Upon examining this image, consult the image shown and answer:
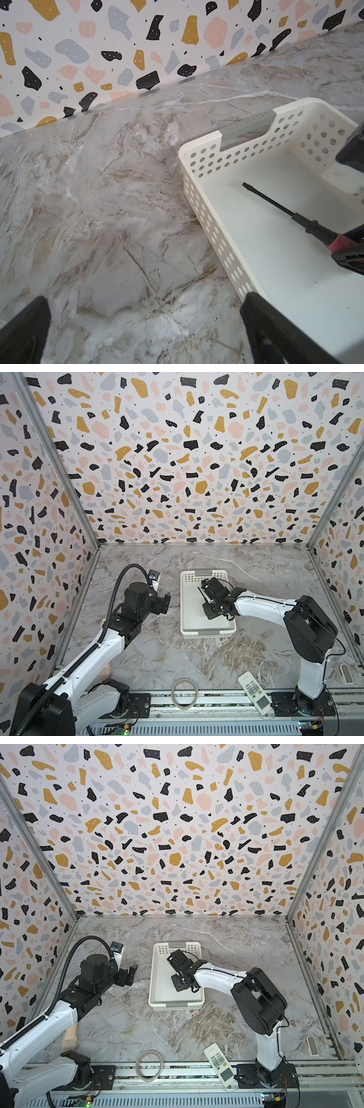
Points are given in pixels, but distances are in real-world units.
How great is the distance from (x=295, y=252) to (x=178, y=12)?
445mm

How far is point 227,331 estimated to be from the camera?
23.0 cm

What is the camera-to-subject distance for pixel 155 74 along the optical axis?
0.49 m

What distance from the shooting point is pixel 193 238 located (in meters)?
0.28

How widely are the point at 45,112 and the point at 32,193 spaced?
0.20 m

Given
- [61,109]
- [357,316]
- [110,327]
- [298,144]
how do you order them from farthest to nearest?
[61,109] → [298,144] → [357,316] → [110,327]

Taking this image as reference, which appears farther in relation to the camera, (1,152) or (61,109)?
(61,109)

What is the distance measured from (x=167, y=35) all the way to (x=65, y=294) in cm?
48.4

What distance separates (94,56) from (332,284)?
20.00 inches

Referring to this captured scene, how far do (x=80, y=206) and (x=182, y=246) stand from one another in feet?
0.56

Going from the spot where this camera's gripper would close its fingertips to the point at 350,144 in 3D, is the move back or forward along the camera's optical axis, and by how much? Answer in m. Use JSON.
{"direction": "forward", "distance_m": 0.082}

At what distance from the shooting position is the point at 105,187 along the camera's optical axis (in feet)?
1.07

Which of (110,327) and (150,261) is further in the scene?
(150,261)

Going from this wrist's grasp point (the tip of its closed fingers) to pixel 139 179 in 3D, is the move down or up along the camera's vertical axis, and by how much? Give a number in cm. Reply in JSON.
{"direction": "up", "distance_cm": 5.8}

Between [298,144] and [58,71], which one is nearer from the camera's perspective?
[298,144]

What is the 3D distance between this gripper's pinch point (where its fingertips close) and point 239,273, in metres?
0.14

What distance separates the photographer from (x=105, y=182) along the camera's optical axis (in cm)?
33.0

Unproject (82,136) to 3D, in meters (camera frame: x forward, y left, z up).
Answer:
(0.390, 0.205, 0.087)

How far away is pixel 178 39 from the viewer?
1.500ft

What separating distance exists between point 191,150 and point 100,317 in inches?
8.69

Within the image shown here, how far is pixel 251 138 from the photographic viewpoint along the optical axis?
311mm

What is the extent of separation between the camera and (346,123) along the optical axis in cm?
29.0

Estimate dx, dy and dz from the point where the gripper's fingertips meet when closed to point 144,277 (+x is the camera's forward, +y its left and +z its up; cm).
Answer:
(16.4, 3.2, -6.0)

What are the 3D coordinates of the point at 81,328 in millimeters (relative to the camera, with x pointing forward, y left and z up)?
(218, 119, -163)

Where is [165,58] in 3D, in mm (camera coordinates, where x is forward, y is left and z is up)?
(471, 42, 259)

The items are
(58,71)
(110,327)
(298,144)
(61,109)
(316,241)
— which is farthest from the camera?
(61,109)

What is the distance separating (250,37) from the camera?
1.757ft
